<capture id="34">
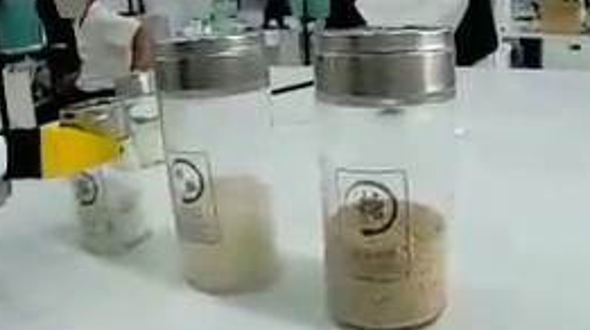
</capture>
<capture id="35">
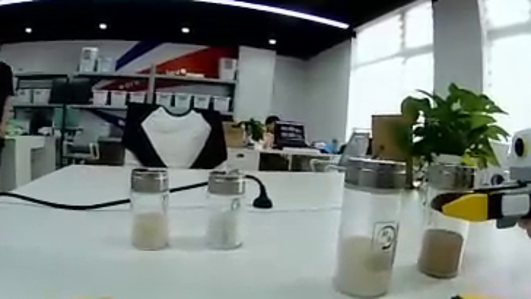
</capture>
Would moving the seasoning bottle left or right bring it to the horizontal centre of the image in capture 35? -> left
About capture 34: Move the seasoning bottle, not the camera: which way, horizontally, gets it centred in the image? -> right
